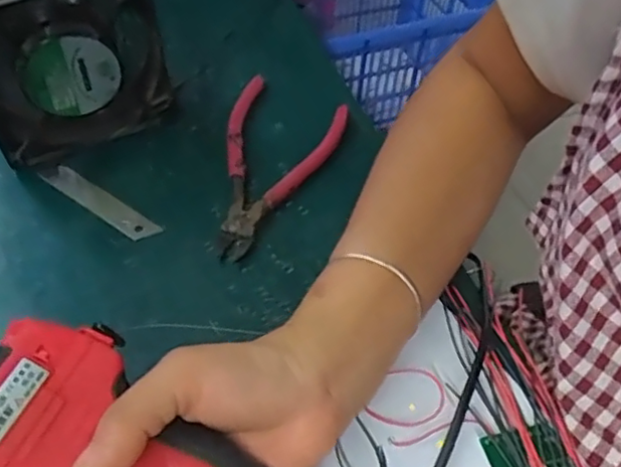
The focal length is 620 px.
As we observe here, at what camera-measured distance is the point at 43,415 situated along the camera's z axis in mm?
249

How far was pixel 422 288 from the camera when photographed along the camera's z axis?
0.32 metres

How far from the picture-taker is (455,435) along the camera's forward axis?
0.32 meters

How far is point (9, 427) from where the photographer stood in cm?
24.3

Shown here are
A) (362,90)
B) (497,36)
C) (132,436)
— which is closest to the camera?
(132,436)

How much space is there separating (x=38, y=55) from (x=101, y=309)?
159mm

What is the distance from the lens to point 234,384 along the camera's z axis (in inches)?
10.28

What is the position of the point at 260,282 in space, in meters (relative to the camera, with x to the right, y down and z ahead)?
(-0.031, 0.030, 0.385)

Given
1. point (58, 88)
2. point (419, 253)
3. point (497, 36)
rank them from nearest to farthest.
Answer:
point (419, 253) → point (497, 36) → point (58, 88)

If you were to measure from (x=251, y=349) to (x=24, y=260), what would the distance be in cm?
19.2

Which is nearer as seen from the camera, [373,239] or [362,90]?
[373,239]

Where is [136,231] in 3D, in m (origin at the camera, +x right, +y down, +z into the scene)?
(-0.113, -0.001, 0.405)

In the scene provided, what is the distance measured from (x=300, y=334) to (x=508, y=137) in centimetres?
18.5

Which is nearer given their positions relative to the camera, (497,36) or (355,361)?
(355,361)

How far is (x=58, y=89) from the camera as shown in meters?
0.41

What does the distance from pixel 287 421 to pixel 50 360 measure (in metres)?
0.10

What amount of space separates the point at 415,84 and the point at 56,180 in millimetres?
839

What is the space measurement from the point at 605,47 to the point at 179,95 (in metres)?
0.29

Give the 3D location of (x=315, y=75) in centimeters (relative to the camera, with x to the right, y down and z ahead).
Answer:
(0.5, -16.1, 63.5)

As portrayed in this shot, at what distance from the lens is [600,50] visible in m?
0.31

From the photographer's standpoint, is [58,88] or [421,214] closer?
[421,214]

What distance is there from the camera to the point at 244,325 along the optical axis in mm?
370

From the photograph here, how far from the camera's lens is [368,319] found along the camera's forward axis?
11.71 inches
